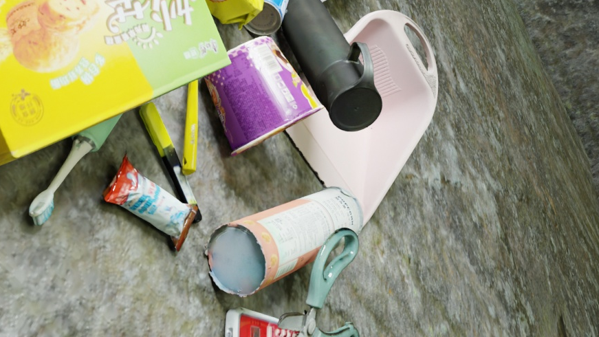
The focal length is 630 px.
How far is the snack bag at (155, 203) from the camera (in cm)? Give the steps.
Opposite edges: (113, 177), (188, 230)
Real size parallel to the image plane ≈ 7.9 cm
Size in the image = √((188 − 113)² + (230 − 177)²) = 92 px
Distance = focal length × real size ÷ size in the image = 630 × 7.9 ÷ 92 = 54.1 cm
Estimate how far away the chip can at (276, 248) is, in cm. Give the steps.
Opposite edges: (210, 275), (361, 209)
Real size parallel to the image plane ≈ 17.4 cm
Size in the image = √((361 − 210)² + (275 − 209)²) = 165 px
Distance = focal length × real size ÷ size in the image = 630 × 17.4 ÷ 165 = 66.4 cm
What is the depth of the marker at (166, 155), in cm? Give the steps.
Opposite edges: (145, 104), (199, 221)
Real size parallel to the image plane ≈ 12.1 cm
Size in the image = √((199 − 145)² + (221 − 104)²) = 129 px
Distance = focal length × real size ÷ size in the image = 630 × 12.1 ÷ 129 = 59.1 cm
